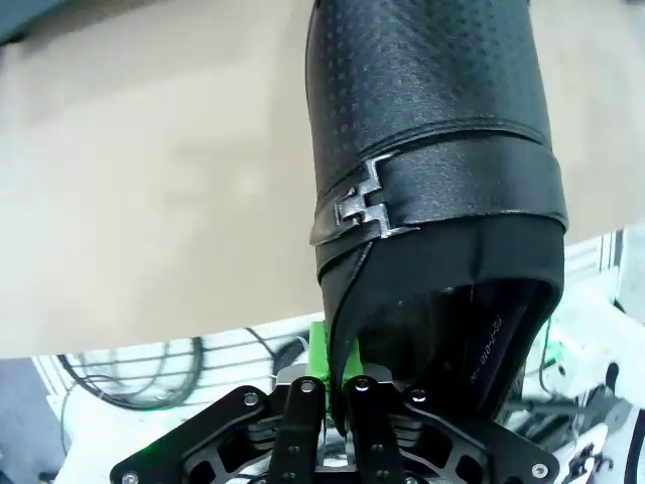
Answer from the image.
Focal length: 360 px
Checking: how far is the black monk-strap shoe at column 433, row 151 from my camera right now?
8.7 centimeters
How far from the camera would you say the surface at column 408, row 237 is?
9.1 centimeters
Give me the range from the camera to the surface at column 514, row 358.
11.6 centimeters
